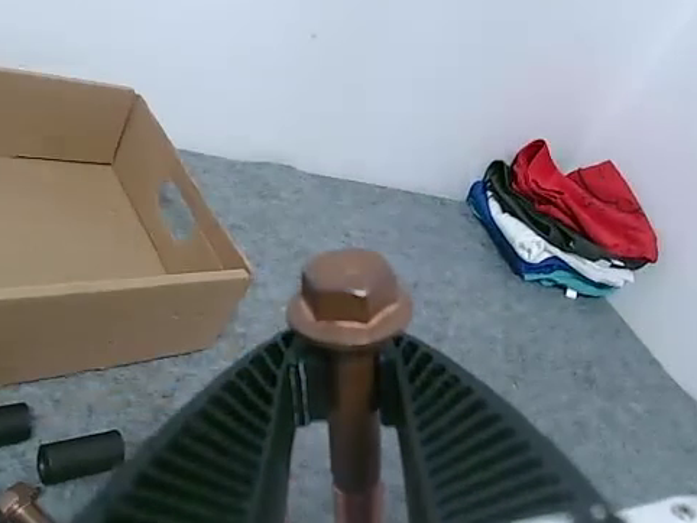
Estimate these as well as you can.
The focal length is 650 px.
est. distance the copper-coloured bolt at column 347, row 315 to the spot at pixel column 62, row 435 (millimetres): 263
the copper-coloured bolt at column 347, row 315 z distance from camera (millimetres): 118
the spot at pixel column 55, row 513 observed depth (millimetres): 302
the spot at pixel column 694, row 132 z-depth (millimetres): 701
